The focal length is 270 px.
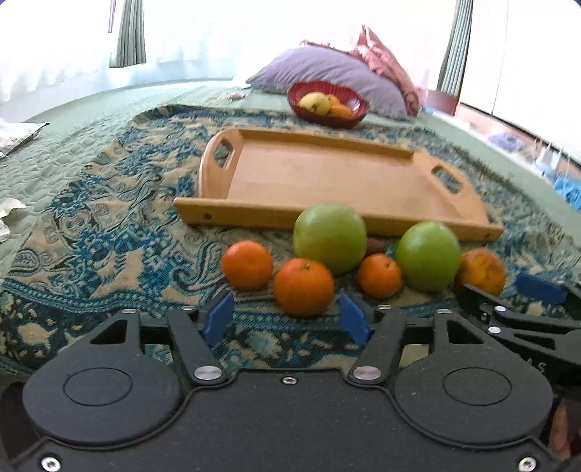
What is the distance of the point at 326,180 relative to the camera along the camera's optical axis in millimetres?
338

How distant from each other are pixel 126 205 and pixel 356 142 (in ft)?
1.234

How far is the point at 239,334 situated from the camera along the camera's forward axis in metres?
0.158

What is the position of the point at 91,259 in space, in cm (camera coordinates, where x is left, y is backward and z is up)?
(17.2, -18.9, -2.6)

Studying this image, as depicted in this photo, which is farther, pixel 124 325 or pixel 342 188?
pixel 342 188

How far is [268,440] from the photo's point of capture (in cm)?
4.0

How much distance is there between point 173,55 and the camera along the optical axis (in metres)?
1.397

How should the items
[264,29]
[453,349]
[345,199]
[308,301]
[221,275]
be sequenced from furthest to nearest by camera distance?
[264,29]
[345,199]
[221,275]
[308,301]
[453,349]

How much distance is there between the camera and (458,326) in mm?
79

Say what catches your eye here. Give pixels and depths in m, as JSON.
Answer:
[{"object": "wooden tray", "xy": [327, 178], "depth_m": 0.344}]

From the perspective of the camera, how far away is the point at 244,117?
58.7 cm

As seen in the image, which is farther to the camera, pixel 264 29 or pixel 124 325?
pixel 264 29

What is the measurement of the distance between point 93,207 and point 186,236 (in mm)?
129

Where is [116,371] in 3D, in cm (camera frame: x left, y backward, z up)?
(4.5, -5.2, -3.7)

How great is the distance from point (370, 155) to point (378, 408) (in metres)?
0.444

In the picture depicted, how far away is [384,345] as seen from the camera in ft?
0.236

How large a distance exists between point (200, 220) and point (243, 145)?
0.211 m

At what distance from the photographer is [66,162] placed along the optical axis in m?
0.349
